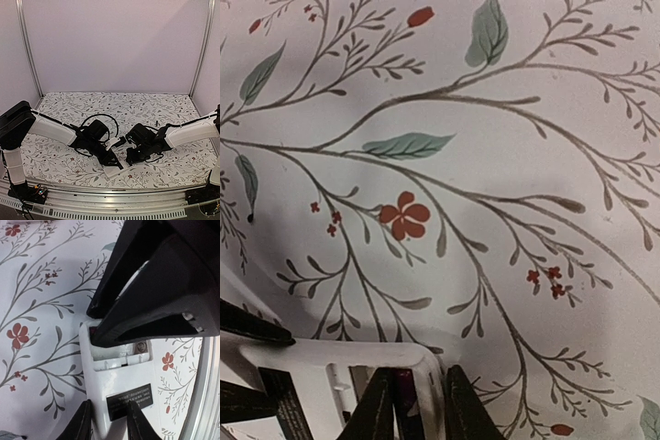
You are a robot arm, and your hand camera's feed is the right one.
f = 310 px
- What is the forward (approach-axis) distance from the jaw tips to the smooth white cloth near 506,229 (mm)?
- 14 millimeters
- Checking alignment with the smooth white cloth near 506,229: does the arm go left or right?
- right
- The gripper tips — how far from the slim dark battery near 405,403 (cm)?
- 1.1 centimeters
